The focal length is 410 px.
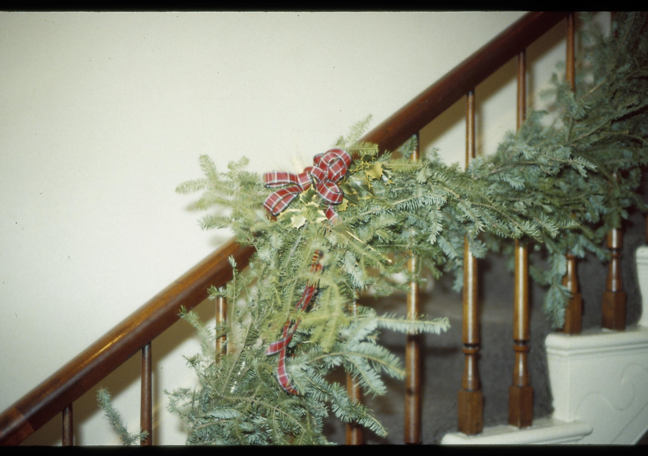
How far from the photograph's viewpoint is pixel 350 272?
2.64 feet

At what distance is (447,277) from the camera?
1509 millimetres

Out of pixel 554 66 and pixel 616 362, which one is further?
pixel 554 66

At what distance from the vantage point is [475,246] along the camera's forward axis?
1.04m

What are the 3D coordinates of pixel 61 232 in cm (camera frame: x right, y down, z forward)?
(-81, 1, 126)

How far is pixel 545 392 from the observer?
125 cm

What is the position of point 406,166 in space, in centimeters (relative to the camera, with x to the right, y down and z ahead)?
(18, -13, 90)

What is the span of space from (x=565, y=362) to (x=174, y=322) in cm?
111

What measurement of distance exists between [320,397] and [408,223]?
43cm

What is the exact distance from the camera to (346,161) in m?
0.84

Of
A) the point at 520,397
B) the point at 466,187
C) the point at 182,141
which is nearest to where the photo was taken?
the point at 466,187

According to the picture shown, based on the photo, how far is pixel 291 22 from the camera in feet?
4.69

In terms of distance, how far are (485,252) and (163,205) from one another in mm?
988

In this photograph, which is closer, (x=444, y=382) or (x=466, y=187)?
(x=466, y=187)

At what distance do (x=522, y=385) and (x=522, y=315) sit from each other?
19cm

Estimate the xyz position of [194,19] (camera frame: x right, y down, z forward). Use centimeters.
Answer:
(-42, -68, 134)

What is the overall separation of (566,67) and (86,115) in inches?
58.7

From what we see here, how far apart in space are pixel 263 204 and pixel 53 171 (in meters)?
0.81

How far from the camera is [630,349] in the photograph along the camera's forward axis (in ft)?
4.15

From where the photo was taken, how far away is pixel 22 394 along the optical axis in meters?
1.24

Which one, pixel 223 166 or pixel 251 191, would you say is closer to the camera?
pixel 251 191

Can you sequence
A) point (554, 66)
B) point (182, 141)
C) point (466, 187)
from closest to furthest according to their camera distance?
1. point (466, 187)
2. point (182, 141)
3. point (554, 66)

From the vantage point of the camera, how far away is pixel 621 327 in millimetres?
1330
